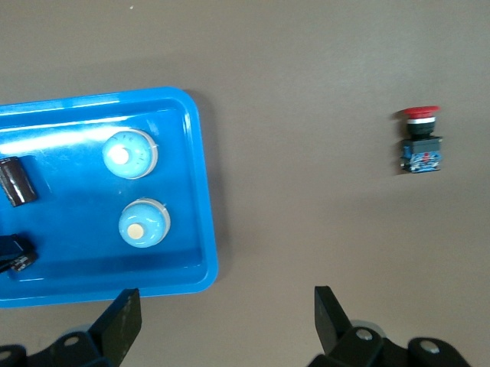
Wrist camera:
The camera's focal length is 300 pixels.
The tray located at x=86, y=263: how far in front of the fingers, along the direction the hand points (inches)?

Approx. 9.7 in.

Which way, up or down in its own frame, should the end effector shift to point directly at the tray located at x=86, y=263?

The gripper should go down.

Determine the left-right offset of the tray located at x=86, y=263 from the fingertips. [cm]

Estimate: 21.5 cm to the left.

